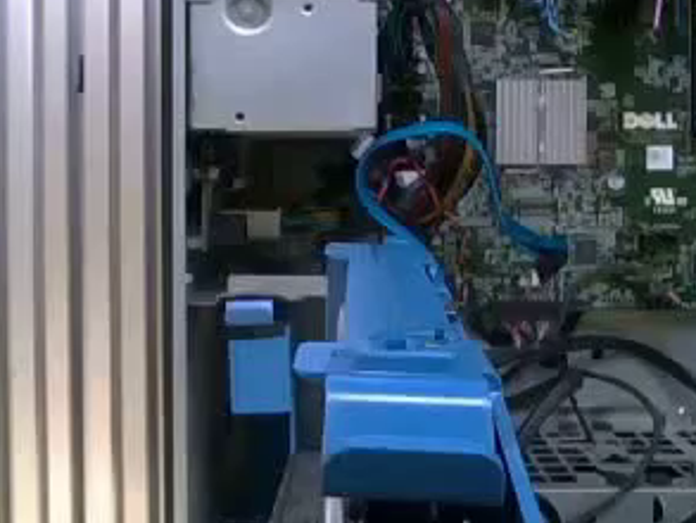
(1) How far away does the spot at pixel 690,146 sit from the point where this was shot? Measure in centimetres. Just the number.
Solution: 46
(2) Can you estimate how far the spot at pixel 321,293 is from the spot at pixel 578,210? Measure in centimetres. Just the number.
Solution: 19
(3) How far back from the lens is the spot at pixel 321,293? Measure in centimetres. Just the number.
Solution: 33
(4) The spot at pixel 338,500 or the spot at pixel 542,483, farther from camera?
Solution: spot at pixel 542,483
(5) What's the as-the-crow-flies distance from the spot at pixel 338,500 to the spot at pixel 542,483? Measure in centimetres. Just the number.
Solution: 31
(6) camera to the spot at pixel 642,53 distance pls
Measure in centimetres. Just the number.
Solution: 46
